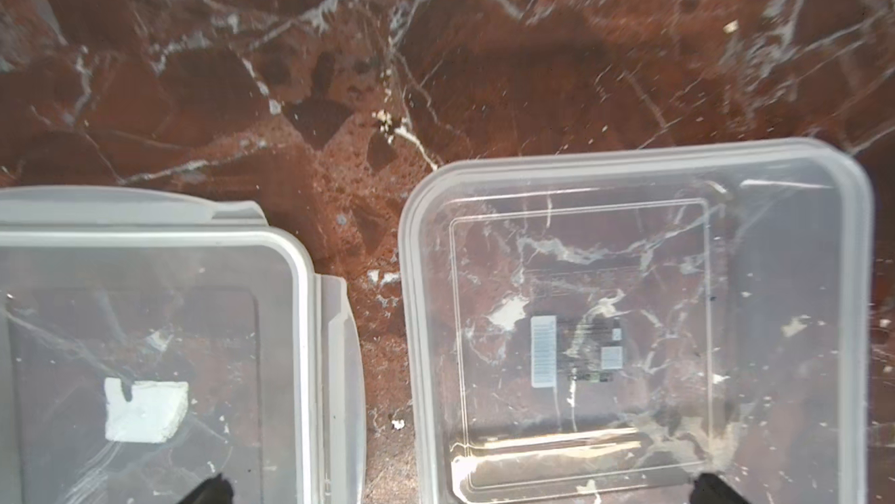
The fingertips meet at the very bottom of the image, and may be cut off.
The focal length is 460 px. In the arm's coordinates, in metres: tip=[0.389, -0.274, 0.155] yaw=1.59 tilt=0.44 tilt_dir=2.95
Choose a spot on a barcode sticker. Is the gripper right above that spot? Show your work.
Barcode sticker: at (544, 323)
Going straight down, the gripper lands at: (437, 337)
Error right in the picture ≈ 0.055 m
Error up in the picture ≈ 0.006 m
Picture right, in the arm's axes = (cos(yaw), sin(yaw)) = (cos(1.59), sin(1.59)) = (-0.019, 1.000)
Picture up, in the arm's axes = (-sin(yaw), cos(yaw)) = (-1.000, -0.019)
Move = error right * picture right + error up * picture up = 0.055 * (-0.019, 1.000) + 0.006 * (-1.000, -0.019) = (-0.007, 0.055) m
Target = tip + move = (0.389, -0.274) + (-0.007, 0.055) = (0.382, -0.219) m
Length of the move = sqrt((-0.007)^2 + 0.055^2) = 0.055 m
Lined up (within 0.02 m)? 0.055 >= 0.02, so no
